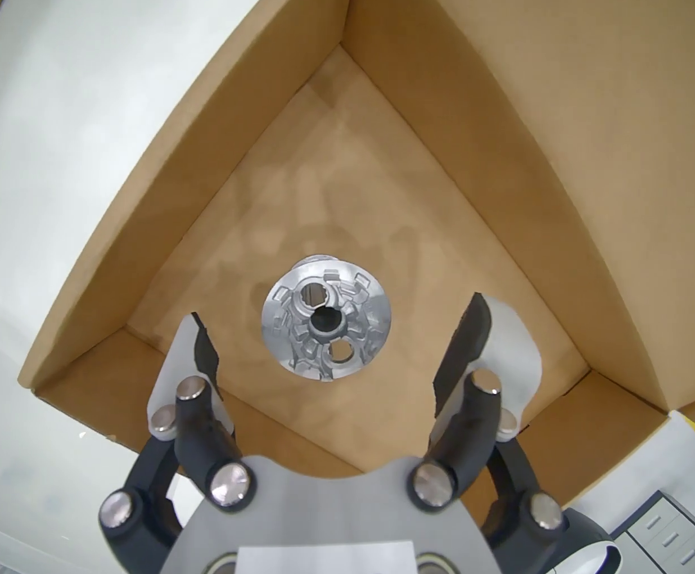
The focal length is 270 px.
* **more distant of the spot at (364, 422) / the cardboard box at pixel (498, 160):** The spot at (364, 422)
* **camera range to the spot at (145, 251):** 0.121 m
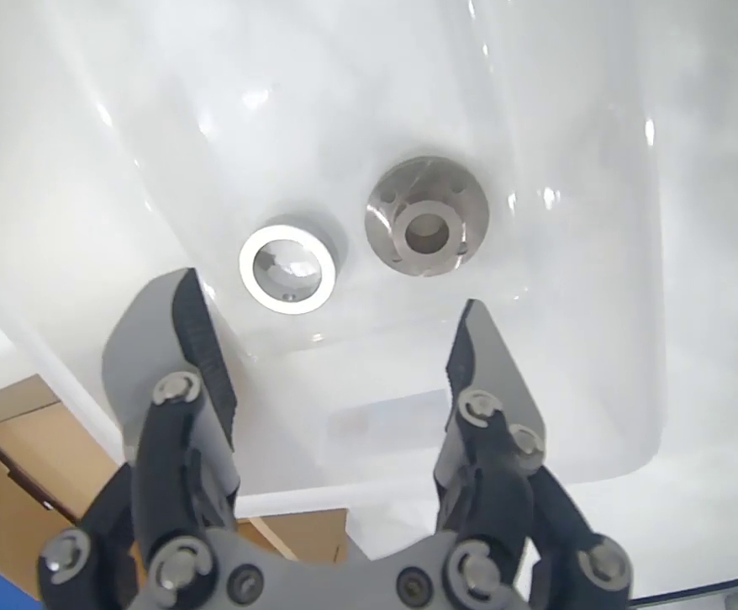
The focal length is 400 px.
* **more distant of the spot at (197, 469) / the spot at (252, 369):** The spot at (252, 369)
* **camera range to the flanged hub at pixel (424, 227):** 0.175 m
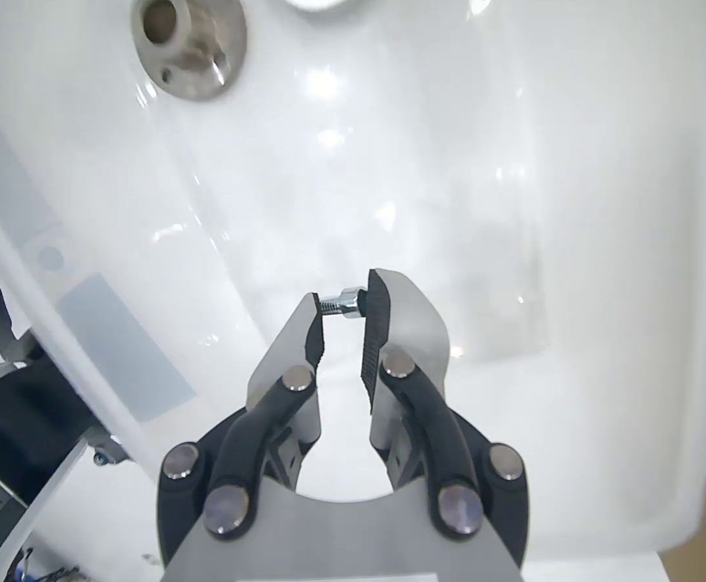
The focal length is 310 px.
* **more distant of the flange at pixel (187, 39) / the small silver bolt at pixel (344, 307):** The flange
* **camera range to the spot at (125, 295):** 0.237 m
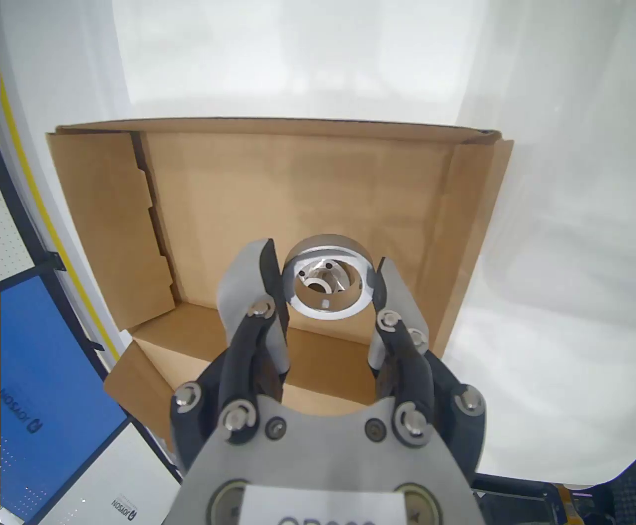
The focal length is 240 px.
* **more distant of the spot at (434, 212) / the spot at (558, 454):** The spot at (558, 454)
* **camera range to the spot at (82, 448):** 1.361 m
